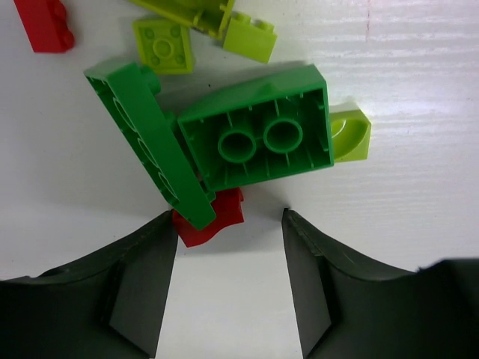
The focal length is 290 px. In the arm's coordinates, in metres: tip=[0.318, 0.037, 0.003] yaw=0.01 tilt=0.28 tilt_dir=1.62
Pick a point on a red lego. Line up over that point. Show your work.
Red lego: pixel (43, 16)
Going straight down, the gripper lands at: (229, 215)
Offset right in the picture ≈ -0.054 m
Offset up in the picture ≈ 0.091 m
Picture right, in the arm's axes = (cos(yaw), sin(yaw)) = (cos(0.01), sin(0.01)) = (1.000, 0.010)
Picture up, in the arm's axes = (-sin(yaw), cos(yaw)) = (-0.010, 1.000)
Move = offset right × picture right + offset up × picture up = -0.054 × (1.000, 0.010) + 0.091 × (-0.010, 1.000) = (-0.055, 0.090) m
Goal = tip + move = (0.318, 0.037) + (-0.055, 0.090) = (0.263, 0.127) m
Distance to move = √((-0.055)² + 0.090²) = 0.105 m
Lined up before the move (within 0.02 m)? 0.105 ≥ 0.02, so no
